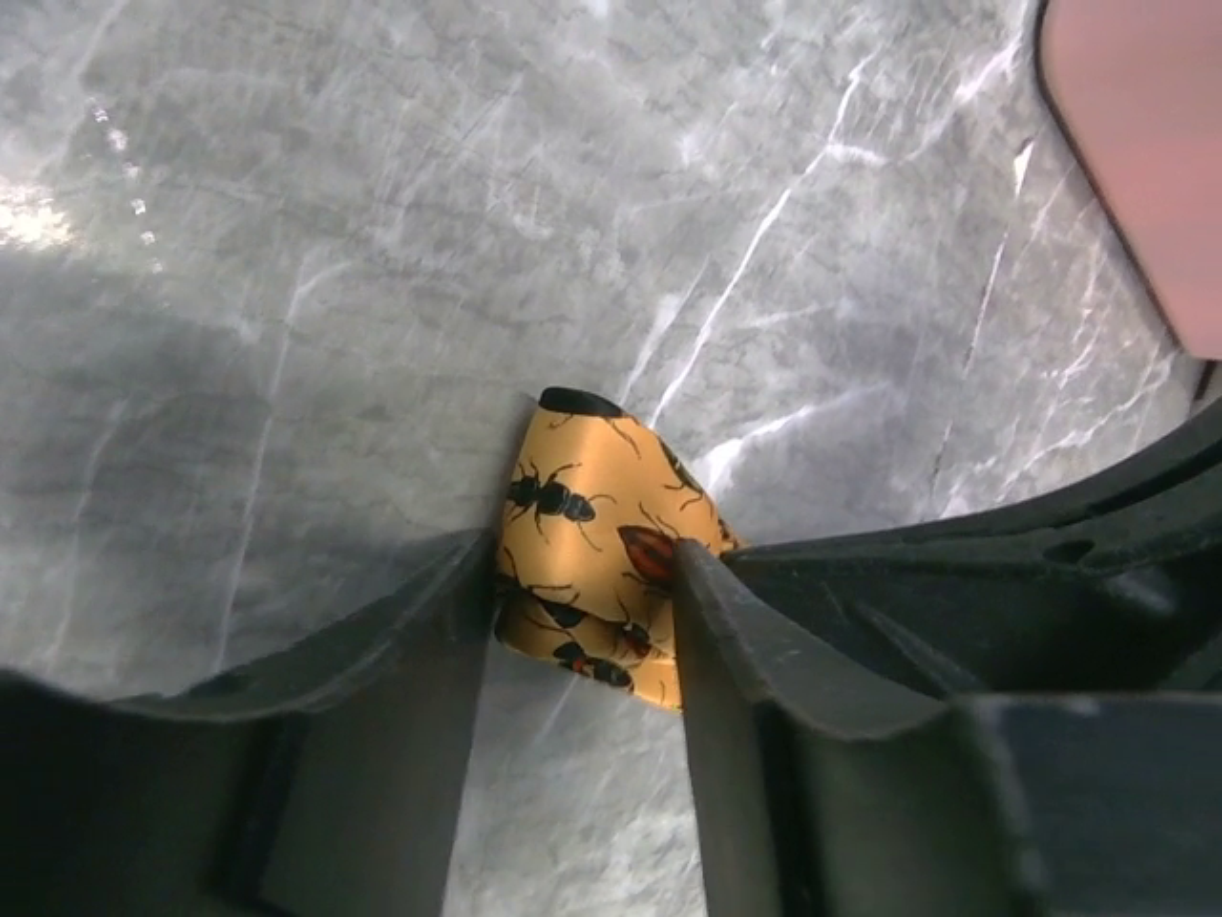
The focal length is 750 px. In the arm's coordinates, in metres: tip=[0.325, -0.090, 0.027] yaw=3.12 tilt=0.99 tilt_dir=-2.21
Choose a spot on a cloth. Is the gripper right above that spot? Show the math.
Cloth: pixel (600, 501)
Going straight down, the gripper lands at: (578, 552)
Error right in the image ~ -0.002 m
Error up in the image ~ 0.012 m
Image right, in the arm's axes = (cos(yaw), sin(yaw)) = (cos(3.12), sin(3.12)) = (-1.000, 0.022)
Image up, in the arm's axes = (-sin(yaw), cos(yaw)) = (-0.022, -1.000)
Move = error right * image right + error up * image up = -0.002 * (-1.000, 0.022) + 0.012 * (-0.022, -1.000) = (0.002, -0.012) m
New position = tip + move = (0.325, -0.090) + (0.002, -0.012) = (0.327, -0.102) m
Distance to move = sqrt(0.002**2 + (-0.012)**2) = 0.012 m
Lined up (within 0.02 m)? 0.012 < 0.02, so yes
